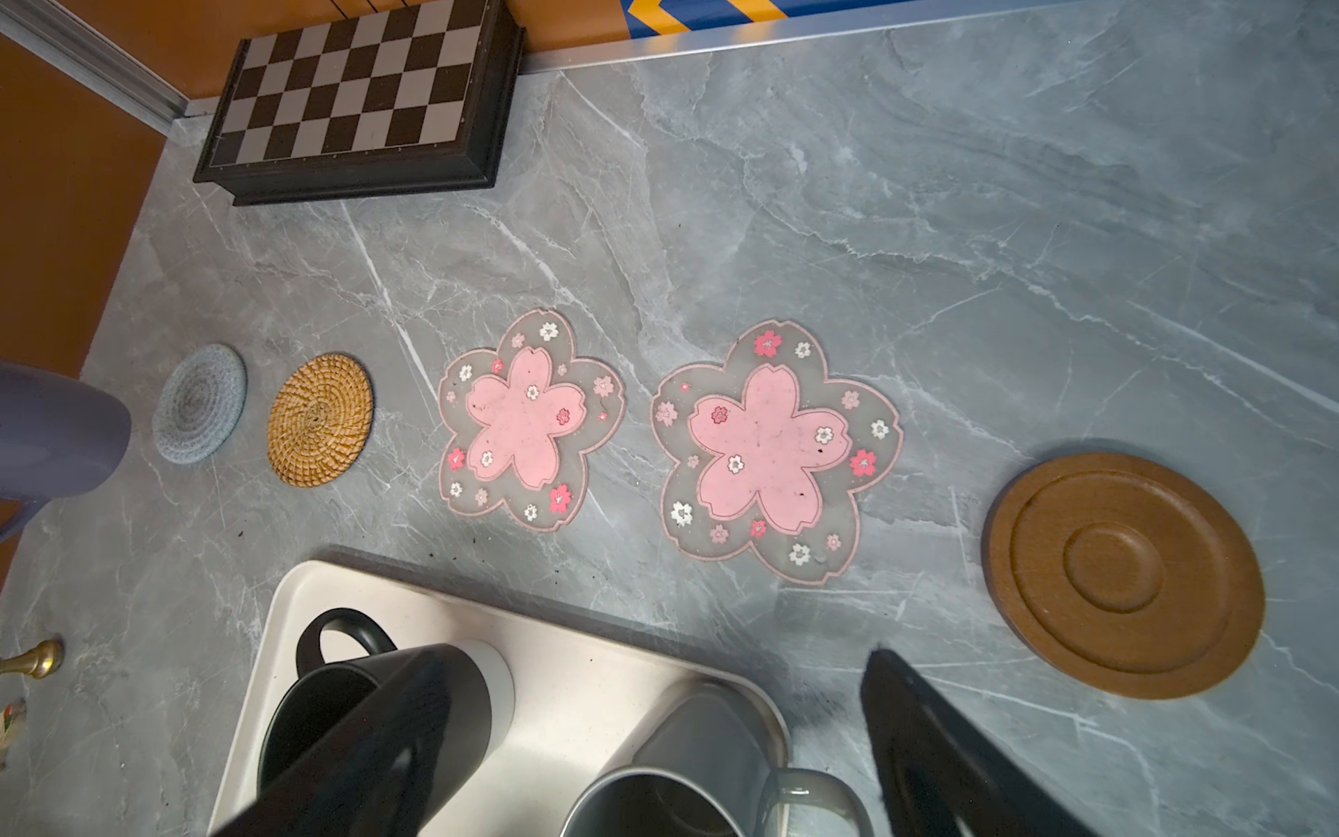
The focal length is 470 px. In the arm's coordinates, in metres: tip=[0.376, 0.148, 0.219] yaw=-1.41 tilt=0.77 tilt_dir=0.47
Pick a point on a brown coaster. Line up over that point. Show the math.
Brown coaster: at (1118, 559)
Going straight down, the gripper lands at: (741, 582)
Gap right in the picture ≈ 0.189 m
Gap up in the picture ≈ 0.015 m
Picture right, in the arm's axes = (cos(yaw), sin(yaw)) = (cos(-1.41), sin(-1.41)) = (0.160, -0.987)
Picture up, in the arm's axes = (-sin(yaw), cos(yaw)) = (0.987, 0.160)
Move = gap right × picture right + gap up × picture up = 0.189 × (0.160, -0.987) + 0.015 × (0.987, 0.160) = (0.045, -0.184) m
Goal = tip + move = (0.376, 0.148) + (0.045, -0.184) = (0.421, -0.036) m
Length of the move = √(0.045² + (-0.184)²) = 0.189 m
Lined up before the move (within 0.02 m)? 0.189 ≥ 0.02, so no
